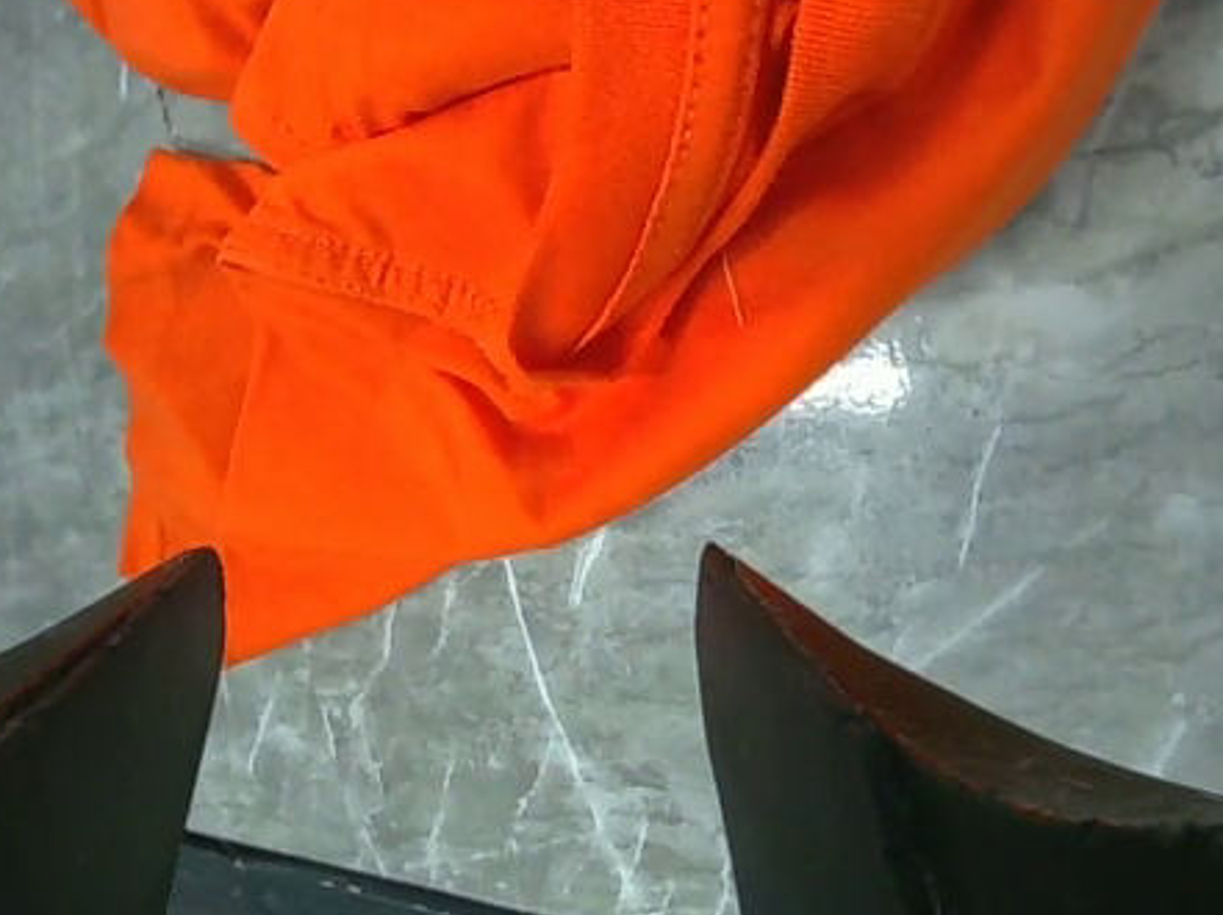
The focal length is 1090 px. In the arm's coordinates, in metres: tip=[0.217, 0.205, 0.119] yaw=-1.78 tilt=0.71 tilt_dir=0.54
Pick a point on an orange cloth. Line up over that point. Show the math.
Orange cloth: pixel (617, 156)
Going straight down, the gripper lands at: (678, 411)
Error right in the picture ≈ -0.004 m
Error up in the picture ≈ 0.051 m
Picture right, in the arm's axes = (cos(yaw), sin(yaw)) = (cos(-1.78), sin(-1.78)) = (-0.208, -0.978)
Picture up, in the arm's axes = (-sin(yaw), cos(yaw)) = (0.978, -0.208)
Move = error right × picture right + error up × picture up = -0.004 × (-0.208, -0.978) + 0.051 × (0.978, -0.208) = (0.051, -0.007) m
Goal = tip + move = (0.217, 0.205) + (0.051, -0.007) = (0.268, 0.198) m
Distance to move = √(0.051² + (-0.007)²) = 0.051 m
Lined up already (within 0.02 m)? 0.051 ≥ 0.02, so no
